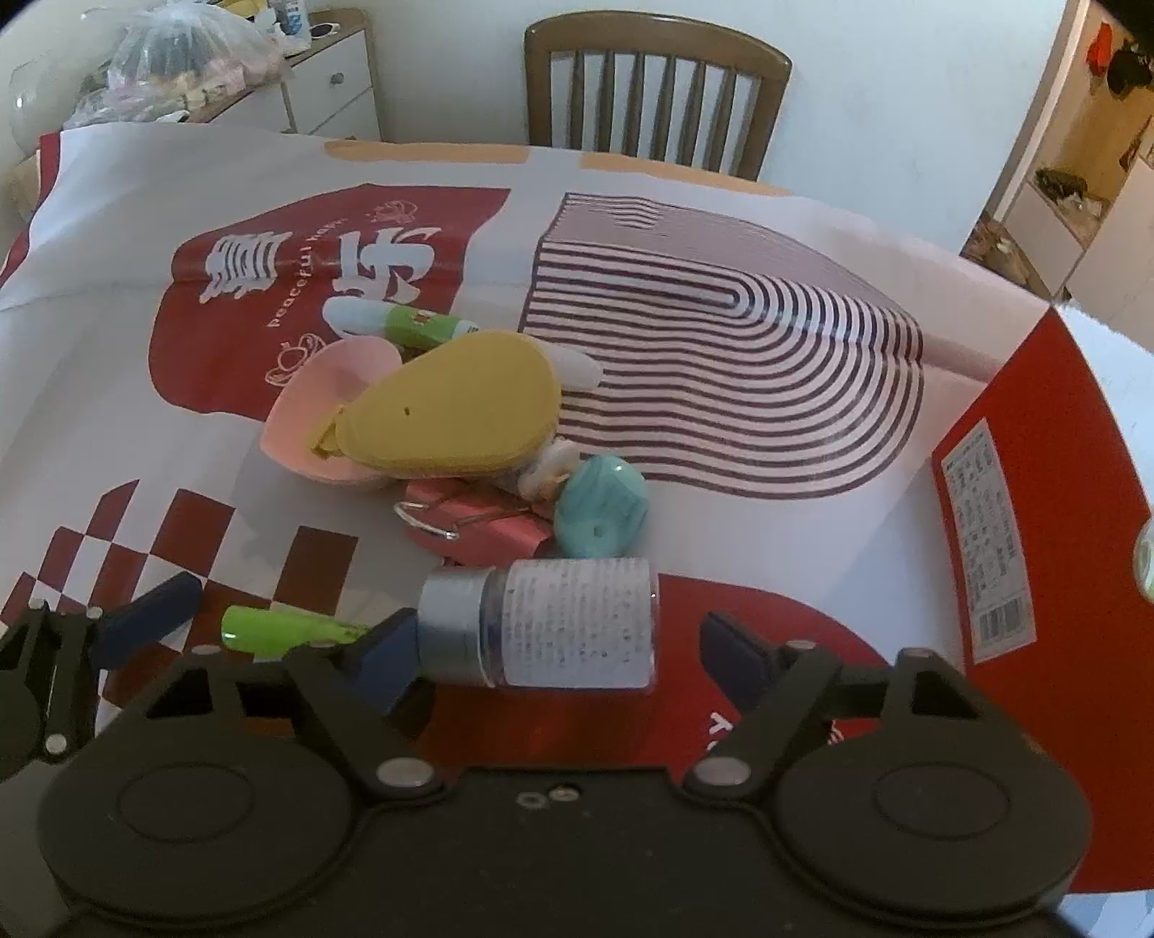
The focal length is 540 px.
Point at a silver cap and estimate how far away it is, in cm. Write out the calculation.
Position in the image: (451, 594)
Edges: (454, 683), (456, 568)
Size in pixels = sqrt((456 - 454)^2 + (683 - 568)^2) = 115 px
Actual size: about 3.4 cm
Depth = focal length * actual size / size in pixels = 540 * 3.4 / 115 = 16.0 cm
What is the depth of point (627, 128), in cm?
82.9
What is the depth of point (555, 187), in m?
0.318
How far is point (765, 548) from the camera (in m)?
0.194
